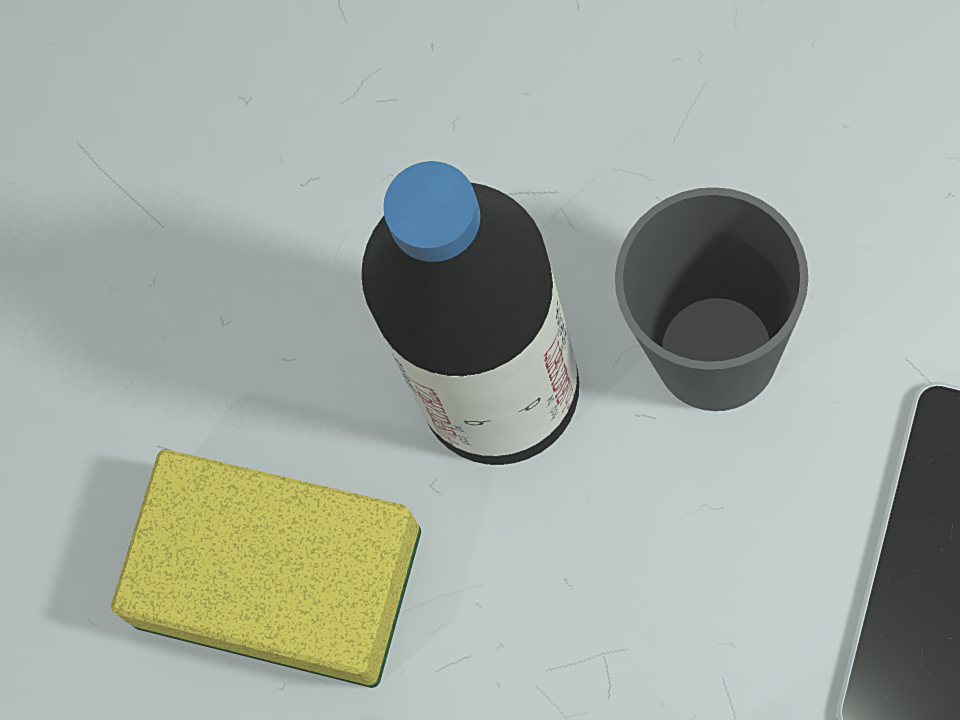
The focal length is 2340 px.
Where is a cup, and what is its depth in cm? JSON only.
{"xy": [712, 293], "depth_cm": 94.4}
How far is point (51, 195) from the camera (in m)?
1.00
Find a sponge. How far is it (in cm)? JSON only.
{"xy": [268, 567], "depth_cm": 90.4}
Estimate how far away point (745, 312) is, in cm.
94.5
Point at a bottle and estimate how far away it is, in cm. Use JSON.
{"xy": [471, 314], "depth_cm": 79.0}
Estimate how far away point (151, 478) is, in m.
0.92
